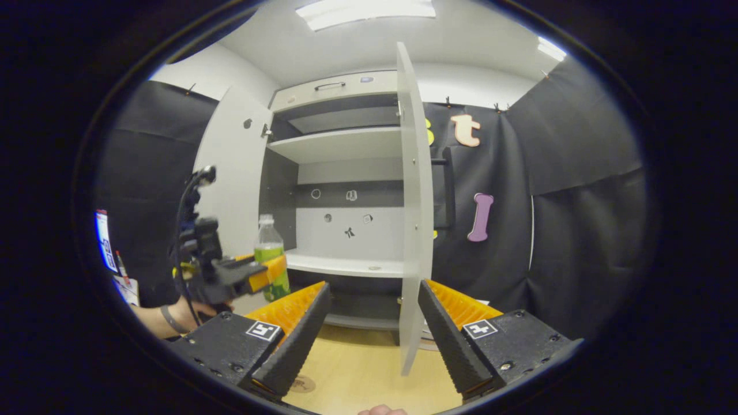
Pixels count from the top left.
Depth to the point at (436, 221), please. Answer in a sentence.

The point at (436, 221) sits 34.7 inches from the camera.

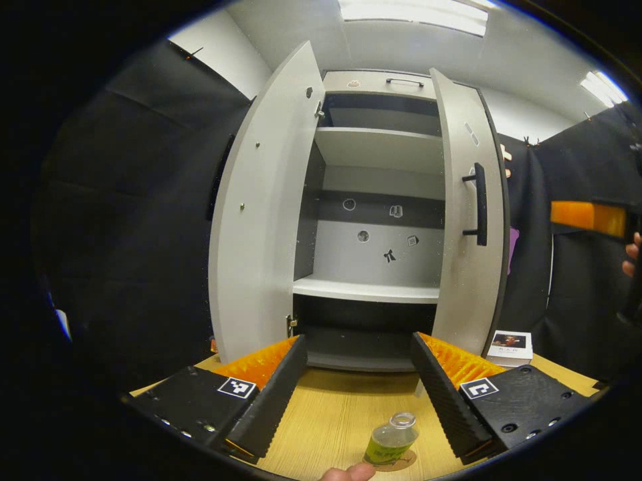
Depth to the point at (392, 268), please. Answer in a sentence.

The point at (392, 268) sits 26.7 inches from the camera.

